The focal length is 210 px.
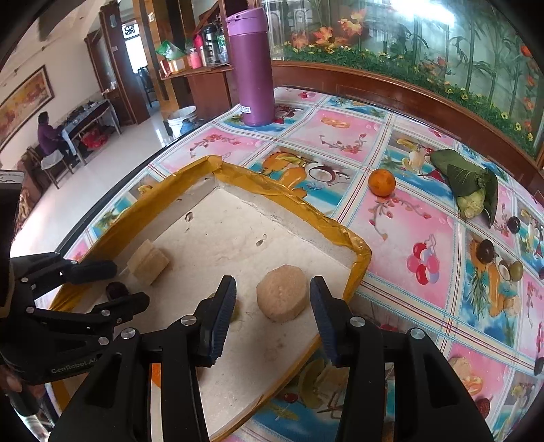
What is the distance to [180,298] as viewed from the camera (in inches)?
6.43

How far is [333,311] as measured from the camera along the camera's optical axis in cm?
7.9

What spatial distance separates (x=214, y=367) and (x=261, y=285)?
0.247ft

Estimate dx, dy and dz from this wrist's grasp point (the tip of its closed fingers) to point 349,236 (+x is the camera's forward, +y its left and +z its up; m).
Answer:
(0.012, -0.055, 0.030)

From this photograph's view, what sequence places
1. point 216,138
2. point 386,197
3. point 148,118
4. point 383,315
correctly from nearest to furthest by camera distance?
point 383,315, point 386,197, point 216,138, point 148,118

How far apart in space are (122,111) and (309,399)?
167.05 inches

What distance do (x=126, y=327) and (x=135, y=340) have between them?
0.130 metres

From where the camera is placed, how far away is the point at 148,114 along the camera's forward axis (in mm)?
2871

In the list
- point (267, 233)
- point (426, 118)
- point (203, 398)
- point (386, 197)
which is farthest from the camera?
point (426, 118)

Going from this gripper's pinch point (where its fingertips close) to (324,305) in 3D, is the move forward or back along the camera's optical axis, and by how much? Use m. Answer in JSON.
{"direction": "back", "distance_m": 0.045}

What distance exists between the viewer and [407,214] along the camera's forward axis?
19.7cm

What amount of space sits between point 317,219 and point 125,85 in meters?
3.893

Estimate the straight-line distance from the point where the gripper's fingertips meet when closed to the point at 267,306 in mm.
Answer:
15

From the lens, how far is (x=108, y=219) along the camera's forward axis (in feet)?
0.772

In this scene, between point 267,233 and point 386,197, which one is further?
point 386,197

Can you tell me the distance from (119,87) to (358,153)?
3.934 meters

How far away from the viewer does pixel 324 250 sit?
17.3 centimetres

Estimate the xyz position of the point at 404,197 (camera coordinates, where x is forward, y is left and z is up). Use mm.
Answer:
(213, -162, 36)

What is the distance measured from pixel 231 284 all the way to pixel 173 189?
0.435 ft

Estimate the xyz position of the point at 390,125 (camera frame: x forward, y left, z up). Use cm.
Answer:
(29.6, -21.3, 18.1)

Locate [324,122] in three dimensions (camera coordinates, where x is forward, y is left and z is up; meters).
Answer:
(0.333, -0.097, 0.188)

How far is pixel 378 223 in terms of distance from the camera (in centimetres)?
19.4

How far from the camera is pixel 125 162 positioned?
77.56 inches

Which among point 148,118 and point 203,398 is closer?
point 203,398

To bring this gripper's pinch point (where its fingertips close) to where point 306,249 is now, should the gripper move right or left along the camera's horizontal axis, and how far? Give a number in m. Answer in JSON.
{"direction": "right", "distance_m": 0.030}

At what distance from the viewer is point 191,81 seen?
3.993 ft

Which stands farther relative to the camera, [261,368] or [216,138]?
[216,138]
